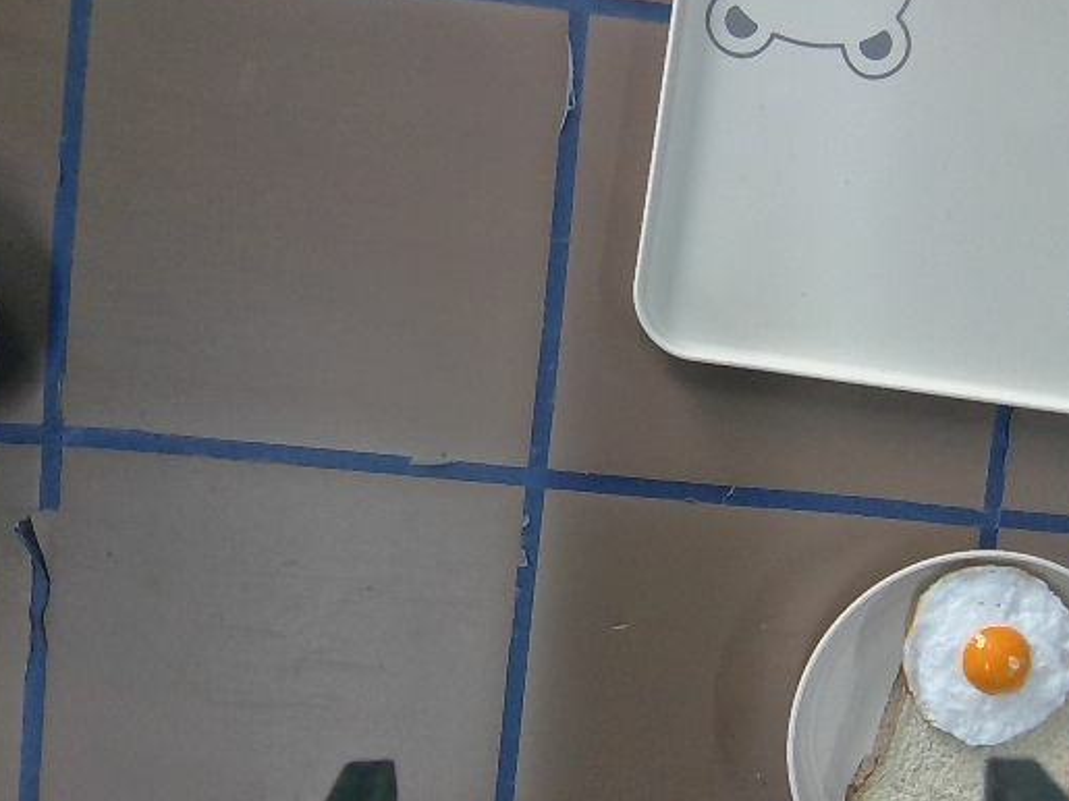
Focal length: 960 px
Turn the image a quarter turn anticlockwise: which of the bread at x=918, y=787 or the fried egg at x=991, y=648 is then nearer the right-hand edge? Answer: The bread.
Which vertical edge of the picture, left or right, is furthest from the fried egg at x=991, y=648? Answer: Left.
